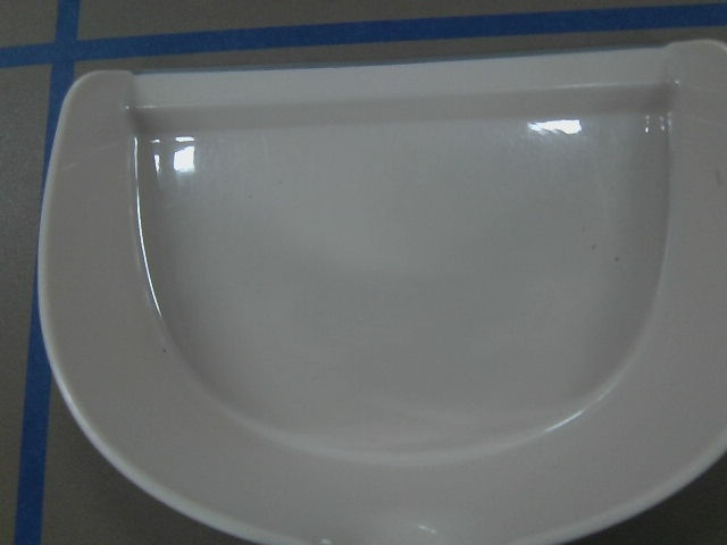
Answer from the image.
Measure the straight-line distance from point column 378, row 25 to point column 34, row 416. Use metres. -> 0.224 m
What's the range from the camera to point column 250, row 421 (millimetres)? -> 203 mm
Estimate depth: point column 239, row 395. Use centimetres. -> 20.7 cm
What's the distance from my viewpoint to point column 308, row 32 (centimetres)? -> 24.3 cm
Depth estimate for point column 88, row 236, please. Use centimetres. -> 20.8 cm
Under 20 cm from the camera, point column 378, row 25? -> no
